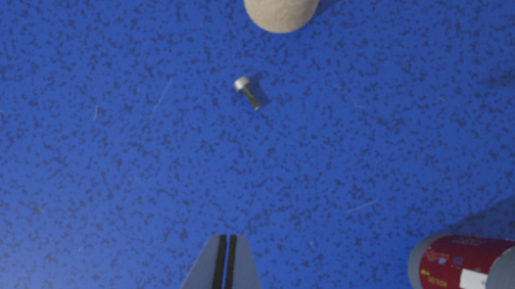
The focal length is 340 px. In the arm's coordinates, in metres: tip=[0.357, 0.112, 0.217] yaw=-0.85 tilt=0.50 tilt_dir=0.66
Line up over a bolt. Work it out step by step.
Bolt: at (246, 91)
Spot straight below the gripper: (234, 224)
Offset right in the picture ≈ 0.006 m
Offset up in the picture ≈ 0.092 m
Picture right, in the arm's axes = (cos(yaw), sin(yaw)) = (cos(-0.85), sin(-0.85)) = (0.660, -0.751)
Picture up, in the arm's axes = (-sin(yaw), cos(yaw)) = (0.751, 0.660)
Move = offset right * picture right + offset up * picture up = 0.006 * (0.660, -0.751) + 0.092 * (0.751, 0.660) = (0.073, 0.056) m
Goal = tip + move = (0.357, 0.112) + (0.073, 0.056) = (0.430, 0.168) m
Distance to move = sqrt(0.073^2 + 0.056^2) = 0.092 m
Lined up to begin with (within 0.02 m)? 0.092 >= 0.02, so no
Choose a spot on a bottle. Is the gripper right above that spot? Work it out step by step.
Bottle: at (495, 286)
Spot straight below the gripper: (234, 224)
Offset right in the picture ≈ 0.120 m
Offset up in the picture ≈ -0.023 m
Picture right, in the arm's axes = (cos(yaw), sin(yaw)) = (cos(-0.85), sin(-0.85)) = (0.660, -0.751)
Picture up, in the arm's axes = (-sin(yaw), cos(yaw)) = (0.751, 0.660)
Move = offset right * picture right + offset up * picture up = 0.120 * (0.660, -0.751) + (-0.023) * (0.751, 0.660) = (0.062, -0.105) m
Goal = tip + move = (0.357, 0.112) + (0.062, -0.105) = (0.419, 0.007) m
Distance to move = sqrt(0.062^2 + (-0.105)^2) = 0.122 m
Lined up (within 0.02 m)? 0.122 >= 0.02, so no
